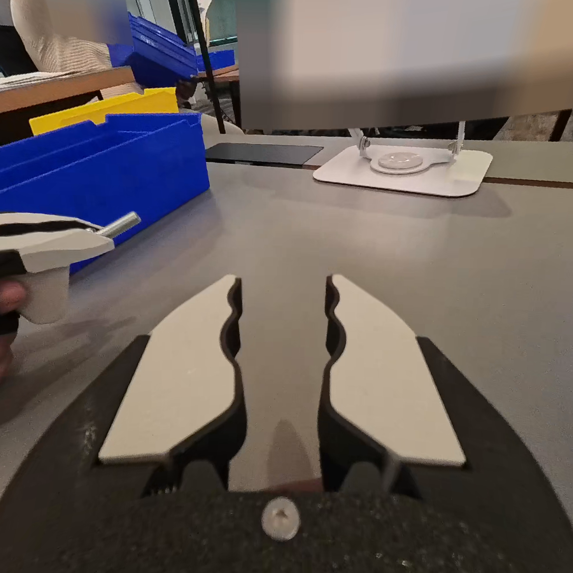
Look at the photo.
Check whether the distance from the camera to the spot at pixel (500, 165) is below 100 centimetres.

Yes.

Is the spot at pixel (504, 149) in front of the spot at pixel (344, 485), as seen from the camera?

No.

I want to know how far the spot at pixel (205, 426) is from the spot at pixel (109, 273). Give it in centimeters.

33.2 centimetres.

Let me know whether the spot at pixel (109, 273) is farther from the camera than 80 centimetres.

No.

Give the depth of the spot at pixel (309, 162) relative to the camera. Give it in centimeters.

54.8 centimetres.

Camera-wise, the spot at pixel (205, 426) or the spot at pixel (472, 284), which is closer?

The spot at pixel (205, 426).

